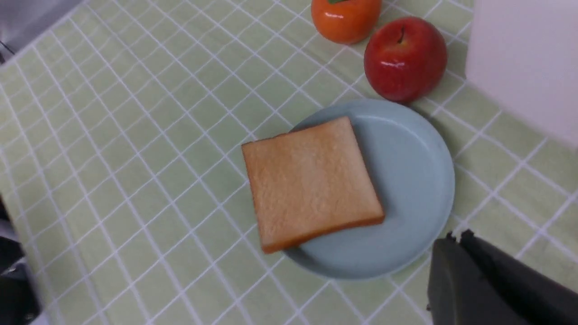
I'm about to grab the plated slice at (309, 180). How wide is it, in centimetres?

11.8 cm

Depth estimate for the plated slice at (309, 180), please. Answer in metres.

0.411 m

